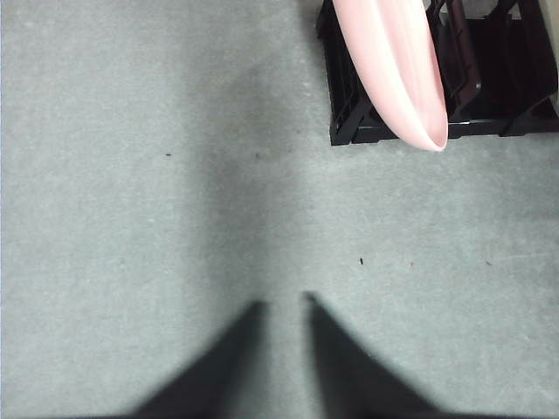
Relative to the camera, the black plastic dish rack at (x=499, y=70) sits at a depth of 356 millimeters.
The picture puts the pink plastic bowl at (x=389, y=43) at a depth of 223 millimeters.
